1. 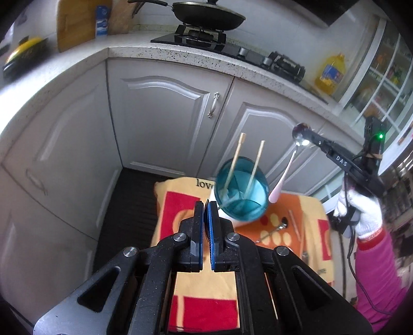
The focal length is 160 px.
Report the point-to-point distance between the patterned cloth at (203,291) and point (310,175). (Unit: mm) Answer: 908
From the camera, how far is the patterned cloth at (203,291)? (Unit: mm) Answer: 268
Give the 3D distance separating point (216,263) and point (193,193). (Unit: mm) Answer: 343
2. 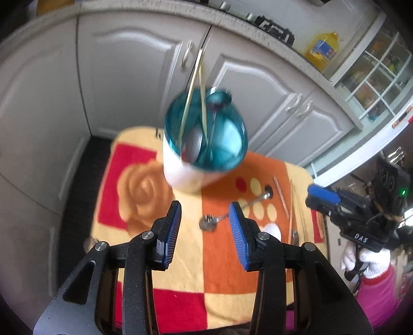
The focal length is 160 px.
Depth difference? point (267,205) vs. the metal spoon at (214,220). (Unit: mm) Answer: 59
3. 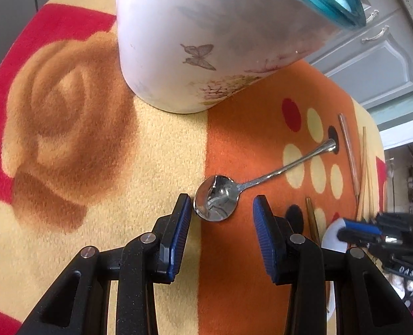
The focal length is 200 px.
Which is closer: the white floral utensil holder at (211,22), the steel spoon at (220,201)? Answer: white floral utensil holder
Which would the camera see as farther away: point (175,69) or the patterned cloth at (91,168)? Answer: patterned cloth at (91,168)
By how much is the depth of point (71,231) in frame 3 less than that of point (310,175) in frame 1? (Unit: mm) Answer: 746
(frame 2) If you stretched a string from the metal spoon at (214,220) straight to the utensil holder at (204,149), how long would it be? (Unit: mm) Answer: 130
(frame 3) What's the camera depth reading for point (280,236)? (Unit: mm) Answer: 82
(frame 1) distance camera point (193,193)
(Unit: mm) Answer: 407
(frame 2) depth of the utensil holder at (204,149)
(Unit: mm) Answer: 238
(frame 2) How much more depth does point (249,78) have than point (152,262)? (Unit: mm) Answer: 402
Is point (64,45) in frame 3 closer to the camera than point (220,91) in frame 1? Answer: yes
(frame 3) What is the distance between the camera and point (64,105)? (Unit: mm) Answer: 104
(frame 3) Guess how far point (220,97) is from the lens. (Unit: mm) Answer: 114
